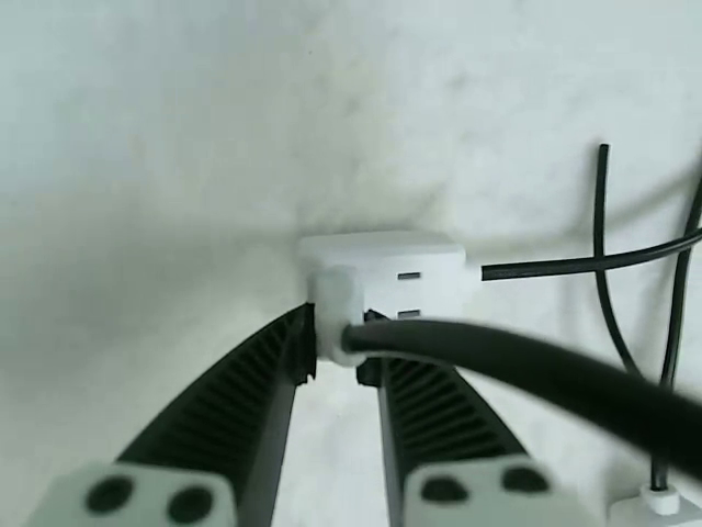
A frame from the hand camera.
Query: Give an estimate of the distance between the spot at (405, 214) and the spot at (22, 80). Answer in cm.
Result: 12.1 cm.
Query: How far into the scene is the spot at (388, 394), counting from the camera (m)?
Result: 0.100 m.
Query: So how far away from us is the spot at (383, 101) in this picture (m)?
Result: 0.159 m.
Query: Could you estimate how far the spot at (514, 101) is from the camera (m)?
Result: 0.164 m.
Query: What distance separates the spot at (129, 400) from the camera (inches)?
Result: 6.0 in.
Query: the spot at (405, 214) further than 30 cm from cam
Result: Nope.
